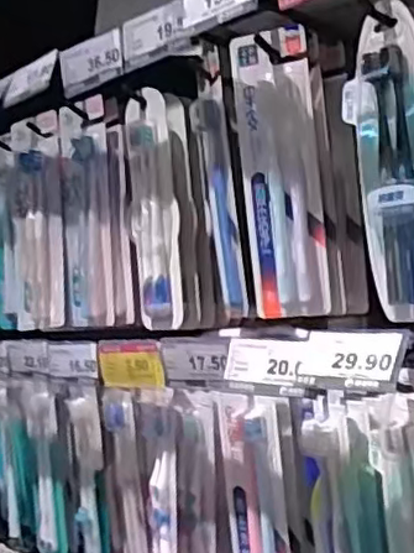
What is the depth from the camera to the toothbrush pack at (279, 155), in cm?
61.9
